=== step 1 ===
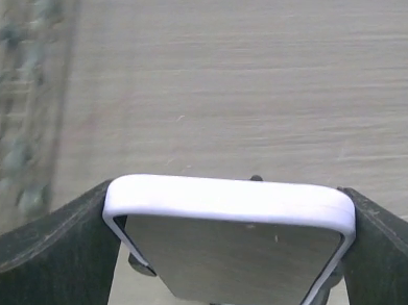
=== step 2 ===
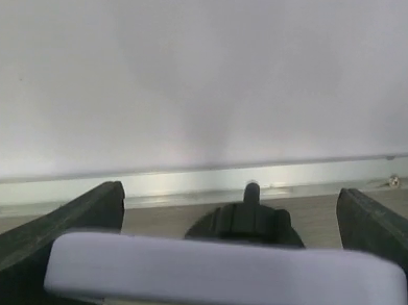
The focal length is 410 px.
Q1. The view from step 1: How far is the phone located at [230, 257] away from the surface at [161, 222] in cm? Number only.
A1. 3.6

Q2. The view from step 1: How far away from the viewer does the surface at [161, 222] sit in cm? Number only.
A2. 12.1

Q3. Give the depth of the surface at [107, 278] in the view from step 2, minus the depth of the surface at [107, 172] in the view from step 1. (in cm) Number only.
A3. -37.3

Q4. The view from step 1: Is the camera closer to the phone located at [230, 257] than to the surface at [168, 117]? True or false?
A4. True.

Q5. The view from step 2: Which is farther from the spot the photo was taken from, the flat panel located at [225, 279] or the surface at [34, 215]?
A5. surface at [34, 215]

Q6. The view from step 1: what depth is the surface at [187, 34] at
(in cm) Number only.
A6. 53.4

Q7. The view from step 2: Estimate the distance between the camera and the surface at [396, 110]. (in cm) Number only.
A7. 30.4

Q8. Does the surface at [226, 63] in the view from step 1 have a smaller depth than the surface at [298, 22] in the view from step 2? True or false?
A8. False.

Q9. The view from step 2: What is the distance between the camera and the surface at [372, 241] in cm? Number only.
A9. 10.7

